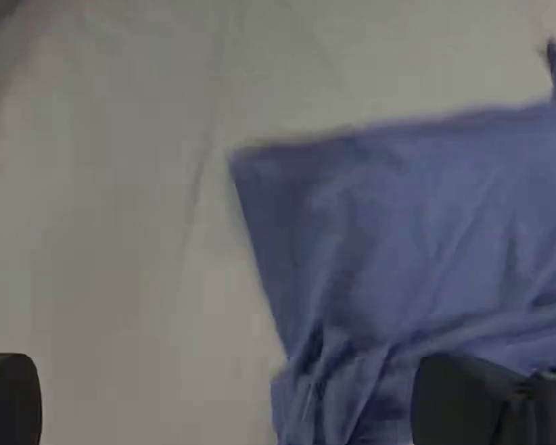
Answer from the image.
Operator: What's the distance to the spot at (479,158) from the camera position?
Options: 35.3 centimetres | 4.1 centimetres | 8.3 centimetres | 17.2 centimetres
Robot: 35.3 centimetres
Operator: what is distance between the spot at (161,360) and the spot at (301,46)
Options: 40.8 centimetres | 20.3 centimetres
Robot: 40.8 centimetres
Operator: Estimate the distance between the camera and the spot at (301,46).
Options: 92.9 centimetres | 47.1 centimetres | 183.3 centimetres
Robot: 47.1 centimetres
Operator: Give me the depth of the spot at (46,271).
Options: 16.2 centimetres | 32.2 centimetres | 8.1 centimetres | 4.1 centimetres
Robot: 32.2 centimetres
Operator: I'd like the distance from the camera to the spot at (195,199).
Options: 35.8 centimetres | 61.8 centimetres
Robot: 35.8 centimetres
